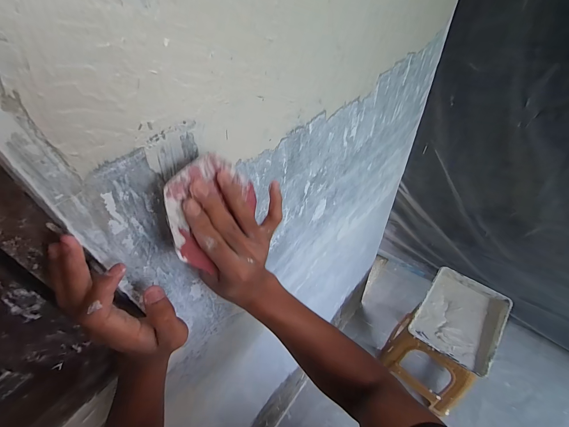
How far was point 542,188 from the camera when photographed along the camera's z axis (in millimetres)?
867

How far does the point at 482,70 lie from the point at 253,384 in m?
1.076

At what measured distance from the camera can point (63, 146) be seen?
0.606ft

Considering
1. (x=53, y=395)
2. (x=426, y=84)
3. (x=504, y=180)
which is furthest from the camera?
(x=504, y=180)

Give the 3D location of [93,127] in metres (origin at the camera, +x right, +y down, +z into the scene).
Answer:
(-0.130, -0.059, 0.193)

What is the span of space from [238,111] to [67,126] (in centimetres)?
14.8

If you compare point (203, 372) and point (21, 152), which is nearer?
point (21, 152)

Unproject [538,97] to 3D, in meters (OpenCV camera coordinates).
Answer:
(0.686, -0.312, 0.730)

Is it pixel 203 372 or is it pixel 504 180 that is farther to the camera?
pixel 504 180

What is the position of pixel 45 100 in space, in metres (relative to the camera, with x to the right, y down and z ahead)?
(-0.142, -0.067, 0.170)

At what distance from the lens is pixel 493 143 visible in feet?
2.979

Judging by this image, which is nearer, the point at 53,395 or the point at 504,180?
the point at 53,395

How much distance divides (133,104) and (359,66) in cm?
36.0

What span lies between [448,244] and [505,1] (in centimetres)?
107.4

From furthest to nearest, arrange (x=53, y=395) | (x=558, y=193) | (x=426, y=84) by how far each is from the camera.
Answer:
(x=558, y=193) > (x=426, y=84) > (x=53, y=395)

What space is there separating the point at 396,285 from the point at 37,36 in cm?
182.6

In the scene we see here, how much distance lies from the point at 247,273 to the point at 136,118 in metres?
0.163

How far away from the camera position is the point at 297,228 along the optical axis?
0.506 metres

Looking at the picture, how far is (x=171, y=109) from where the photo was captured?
232mm

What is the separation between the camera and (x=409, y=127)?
0.784 meters

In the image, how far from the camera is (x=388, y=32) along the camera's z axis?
0.458 meters

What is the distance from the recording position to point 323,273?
758mm

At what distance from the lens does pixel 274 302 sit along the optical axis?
1.123 feet
